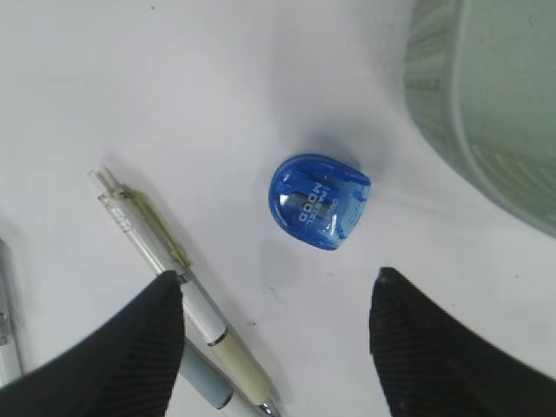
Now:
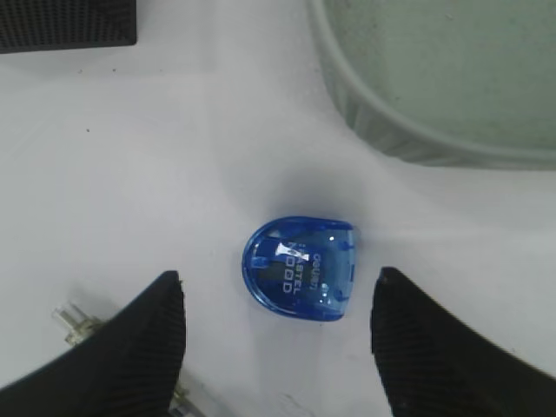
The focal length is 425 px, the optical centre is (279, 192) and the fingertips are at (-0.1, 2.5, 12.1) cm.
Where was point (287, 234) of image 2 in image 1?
[316, 173]
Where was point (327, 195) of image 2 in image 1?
[357, 146]
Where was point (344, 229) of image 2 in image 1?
[363, 184]
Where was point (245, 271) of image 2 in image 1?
[271, 193]
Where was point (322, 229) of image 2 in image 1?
[347, 180]
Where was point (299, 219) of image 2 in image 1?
[330, 164]
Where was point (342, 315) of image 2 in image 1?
[336, 248]
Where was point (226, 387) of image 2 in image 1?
[225, 270]
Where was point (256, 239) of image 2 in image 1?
[288, 168]
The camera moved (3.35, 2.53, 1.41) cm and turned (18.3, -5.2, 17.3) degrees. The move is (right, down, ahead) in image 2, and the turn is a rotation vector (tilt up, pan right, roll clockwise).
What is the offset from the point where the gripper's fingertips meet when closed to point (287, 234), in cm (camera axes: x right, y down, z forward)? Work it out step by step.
Match in image 1: (316, 173)
Lens distortion: small
Without the rotation = (316, 173) rotated by (-18.3, 5.2, -17.3) degrees = (370, 293)
Parallax in x = 370 - 287 = 83 px
Pixels from centre = 370 - 279 = 91 px
Depth = (focal length * move right - pixels from centre * move ahead) / parallax = (425 * 3.35 - 91 * 1.41) / 83 = (1423.75 - 128.31) / 83 = 1295.44 / 83 = 15.6 cm
Right of the camera = (x - centre x) * depth / focal length = (287 - 279) * 15.6 / 425 = 0.3 cm
Down from the camera = (y - centre y) * depth / focal length = (234 - 192) * 15.6 / 425 = 1.5 cm
From the fingertips = (right, down, depth) - fingertips = (0.3, 1.5, 15.6) - (-0.1, 2.5, 12.1) = (0.4, -1.0, 3.5) cm
If I closed now, would that point be between the fingertips? no
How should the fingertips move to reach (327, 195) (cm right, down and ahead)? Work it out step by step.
Match in image 1: (357, 146)
Lens distortion: small
Without the rotation = (357, 146) rotated by (-18.3, 5.2, -17.3) degrees = (401, 254)
Parallax in x = 401 - 327 = 74 px
Pixels from centre = 401 - 279 = 122 px
Depth = (focal length * move right - pixels from centre * move ahead) / parallax = (425 * 3.35 - 122 * 1.41) / 74 = (1423.75 - 172.02) / 74 = 1251.73 / 74 = 16.9 cm
Right of the camera = (x - centre x) * depth / focal length = (327 - 279) * 16.9 / 425 = 1.9 cm
Down from the camera = (y - centre y) * depth / focal length = (195 - 192) * 16.9 / 425 = 0.1 cm
From the fingertips = (right, down, depth) - fingertips = (1.9, 0.1, 16.9) - (-0.1, 2.5, 12.1) = (2.0, -2.4, 4.8) cm
If I closed now, would that point be between the fingertips? no
